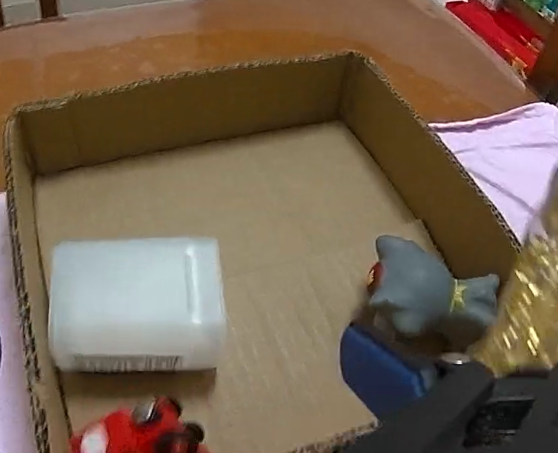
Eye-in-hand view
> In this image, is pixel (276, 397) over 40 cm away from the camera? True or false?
false
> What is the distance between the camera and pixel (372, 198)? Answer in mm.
I'd say 381 mm.
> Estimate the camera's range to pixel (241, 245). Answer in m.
Somewhere near 0.342 m.
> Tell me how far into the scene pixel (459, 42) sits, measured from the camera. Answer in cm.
Estimated at 58.4 cm.
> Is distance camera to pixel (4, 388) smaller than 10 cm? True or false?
false
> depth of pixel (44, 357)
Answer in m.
Its depth is about 0.222 m.
